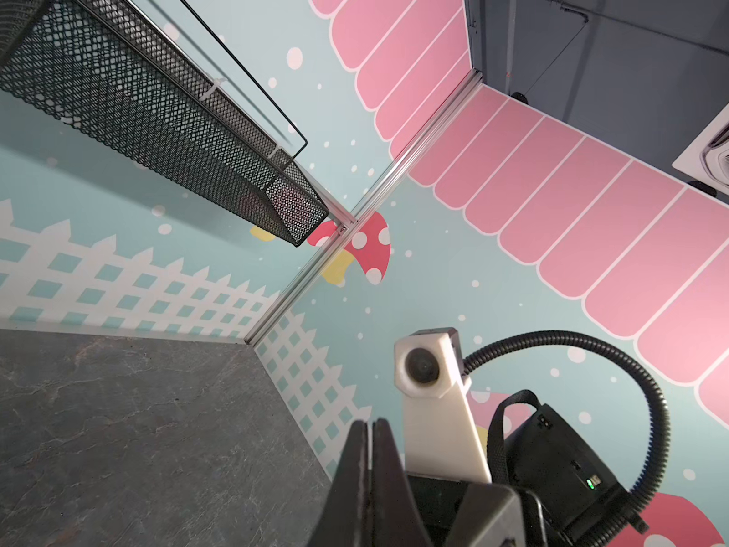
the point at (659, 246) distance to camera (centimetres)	58.7
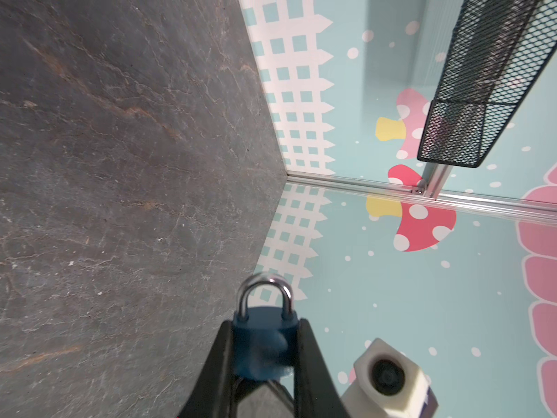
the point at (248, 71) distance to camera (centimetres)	47.7
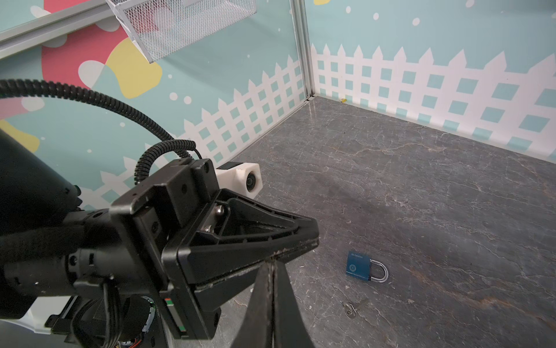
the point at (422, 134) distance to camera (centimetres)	48.8
